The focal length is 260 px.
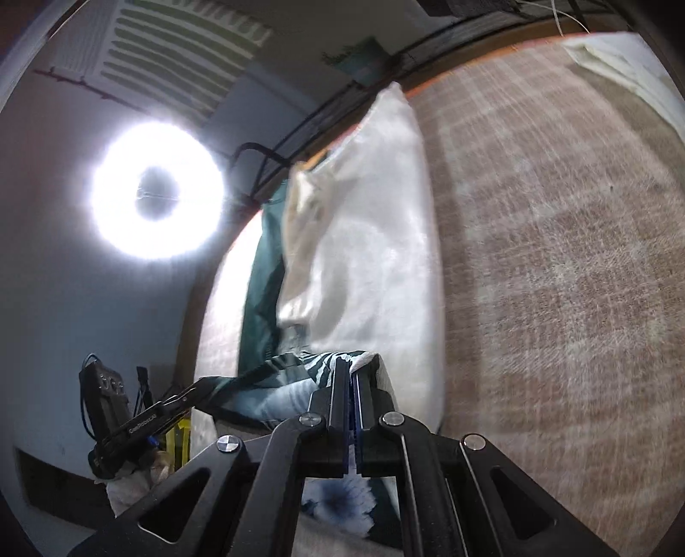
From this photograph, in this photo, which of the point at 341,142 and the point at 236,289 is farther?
the point at 236,289

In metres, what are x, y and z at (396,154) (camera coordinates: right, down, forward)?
(0.049, -0.136, 0.217)

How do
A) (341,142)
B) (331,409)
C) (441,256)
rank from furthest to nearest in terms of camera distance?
1. (341,142)
2. (441,256)
3. (331,409)

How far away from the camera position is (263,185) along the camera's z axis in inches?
34.47

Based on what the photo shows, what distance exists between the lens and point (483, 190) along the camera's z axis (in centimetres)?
14.2

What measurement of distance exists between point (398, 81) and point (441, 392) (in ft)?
2.250

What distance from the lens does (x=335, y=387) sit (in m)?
0.100

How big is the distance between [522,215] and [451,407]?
0.112 m

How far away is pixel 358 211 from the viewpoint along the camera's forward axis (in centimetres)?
22.8

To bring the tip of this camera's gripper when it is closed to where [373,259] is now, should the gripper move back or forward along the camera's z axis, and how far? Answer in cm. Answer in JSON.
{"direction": "forward", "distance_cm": 6.5}

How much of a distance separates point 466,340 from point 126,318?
8.580 ft

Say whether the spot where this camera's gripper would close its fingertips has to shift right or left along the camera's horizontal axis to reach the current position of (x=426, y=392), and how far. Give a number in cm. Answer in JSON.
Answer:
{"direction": "right", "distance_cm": 4.3}

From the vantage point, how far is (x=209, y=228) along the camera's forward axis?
519 millimetres

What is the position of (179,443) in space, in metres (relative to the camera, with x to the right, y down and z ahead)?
(-0.546, 0.474, 0.644)

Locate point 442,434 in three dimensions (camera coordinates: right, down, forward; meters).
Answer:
(0.051, 0.070, 0.118)

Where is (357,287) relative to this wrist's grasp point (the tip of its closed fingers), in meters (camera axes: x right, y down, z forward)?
(0.008, -0.045, 0.068)

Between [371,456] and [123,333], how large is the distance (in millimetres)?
2615

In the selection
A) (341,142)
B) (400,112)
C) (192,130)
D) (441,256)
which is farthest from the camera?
(192,130)

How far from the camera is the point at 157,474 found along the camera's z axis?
17.3 centimetres

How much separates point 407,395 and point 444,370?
0.083ft

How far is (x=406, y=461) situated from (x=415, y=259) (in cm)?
13.0

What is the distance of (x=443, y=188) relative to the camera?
0.167 meters

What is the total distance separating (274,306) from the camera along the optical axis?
0.906 ft

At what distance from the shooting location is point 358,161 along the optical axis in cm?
26.1

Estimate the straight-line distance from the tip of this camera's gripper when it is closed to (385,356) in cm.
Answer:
3.8

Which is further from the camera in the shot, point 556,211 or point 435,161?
point 435,161

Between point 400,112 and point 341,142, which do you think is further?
point 341,142
